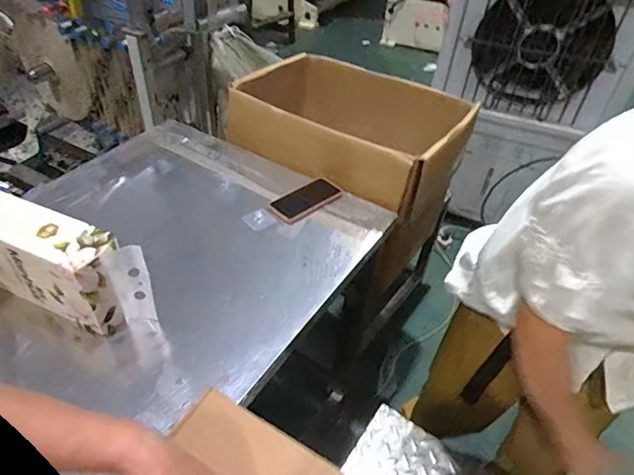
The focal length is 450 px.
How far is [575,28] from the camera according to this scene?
1.579m

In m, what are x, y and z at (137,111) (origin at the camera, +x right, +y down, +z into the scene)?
(-0.746, -0.523, 1.811)

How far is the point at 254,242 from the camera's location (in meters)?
0.914

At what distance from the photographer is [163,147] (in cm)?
113.0

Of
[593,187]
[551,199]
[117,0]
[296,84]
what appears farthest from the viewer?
[117,0]

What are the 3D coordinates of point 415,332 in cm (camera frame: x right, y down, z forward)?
(35.7, 35.0, 169.8)

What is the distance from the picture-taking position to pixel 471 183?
193.7 centimetres

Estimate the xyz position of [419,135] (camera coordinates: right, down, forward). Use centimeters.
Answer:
(30.3, -30.4, 137.4)

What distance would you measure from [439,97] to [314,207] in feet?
1.892

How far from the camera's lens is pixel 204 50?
1.644 metres

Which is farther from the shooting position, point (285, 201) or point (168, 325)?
point (285, 201)

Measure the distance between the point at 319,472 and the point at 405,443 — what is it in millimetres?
526

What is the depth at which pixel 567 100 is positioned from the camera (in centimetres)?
169.8

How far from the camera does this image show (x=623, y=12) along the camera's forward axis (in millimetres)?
1476

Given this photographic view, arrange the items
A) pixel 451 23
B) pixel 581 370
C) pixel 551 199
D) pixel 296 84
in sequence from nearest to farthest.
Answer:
pixel 551 199, pixel 581 370, pixel 296 84, pixel 451 23

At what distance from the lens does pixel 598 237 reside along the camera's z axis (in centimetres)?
52.2

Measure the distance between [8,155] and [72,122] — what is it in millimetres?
456

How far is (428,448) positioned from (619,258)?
0.600 metres

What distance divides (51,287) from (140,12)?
1105 mm

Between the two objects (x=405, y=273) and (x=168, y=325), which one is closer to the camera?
(x=168, y=325)

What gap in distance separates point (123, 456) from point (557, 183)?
0.550m

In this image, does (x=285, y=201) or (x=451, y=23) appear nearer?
(x=285, y=201)

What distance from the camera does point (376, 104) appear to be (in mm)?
1352
